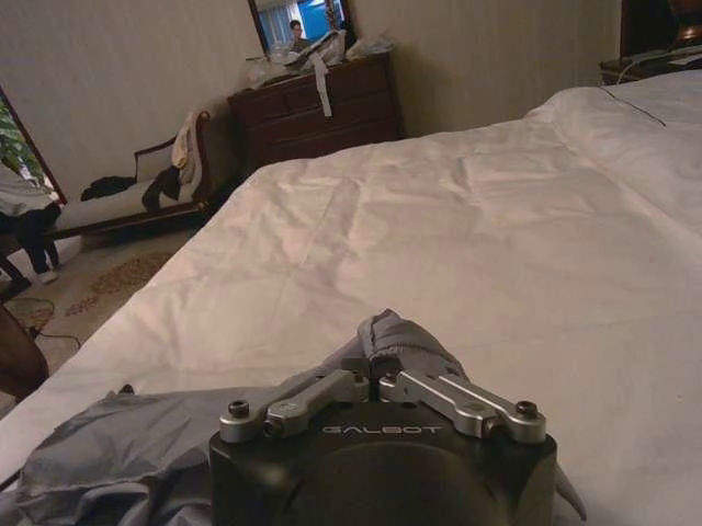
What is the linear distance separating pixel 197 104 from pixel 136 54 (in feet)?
1.982

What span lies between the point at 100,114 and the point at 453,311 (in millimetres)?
4144

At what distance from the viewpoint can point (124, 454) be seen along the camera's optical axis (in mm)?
420

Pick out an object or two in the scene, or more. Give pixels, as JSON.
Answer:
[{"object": "grey cloth", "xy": [395, 334]}]

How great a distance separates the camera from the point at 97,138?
12.651 feet

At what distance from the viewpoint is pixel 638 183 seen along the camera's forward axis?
76.1 centimetres

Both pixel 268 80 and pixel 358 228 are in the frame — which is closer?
pixel 358 228

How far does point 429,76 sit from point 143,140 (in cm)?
253.8

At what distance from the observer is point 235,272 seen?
35.32 inches

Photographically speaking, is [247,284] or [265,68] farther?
[265,68]

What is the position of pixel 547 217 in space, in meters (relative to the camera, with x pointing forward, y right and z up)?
(0.773, 0.364, 0.088)

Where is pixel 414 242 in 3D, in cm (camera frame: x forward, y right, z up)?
(82.7, 13.0, 4.5)

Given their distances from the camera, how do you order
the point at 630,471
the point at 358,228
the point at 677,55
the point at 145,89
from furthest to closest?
1. the point at 145,89
2. the point at 677,55
3. the point at 358,228
4. the point at 630,471

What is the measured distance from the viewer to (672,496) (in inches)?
13.15

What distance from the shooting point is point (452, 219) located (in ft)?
2.901

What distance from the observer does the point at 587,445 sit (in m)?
0.387

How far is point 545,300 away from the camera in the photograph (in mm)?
575

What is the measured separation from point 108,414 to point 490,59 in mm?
3509
